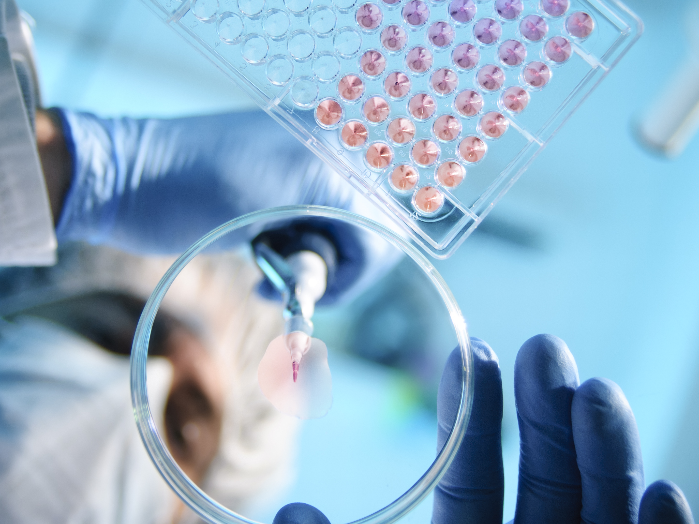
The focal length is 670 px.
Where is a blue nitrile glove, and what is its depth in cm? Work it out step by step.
Location: (197, 183)
Edges: (73, 168), (371, 213)
Size in the image = √((371 - 73)² + (213 - 168)²) = 301 px
True size ≈ 12.0 cm
Depth = focal length × true size / size in the image = 670 × 12.0 / 301 = 26.7 cm
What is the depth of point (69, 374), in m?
0.276
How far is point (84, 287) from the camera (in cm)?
30.7
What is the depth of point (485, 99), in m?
0.217
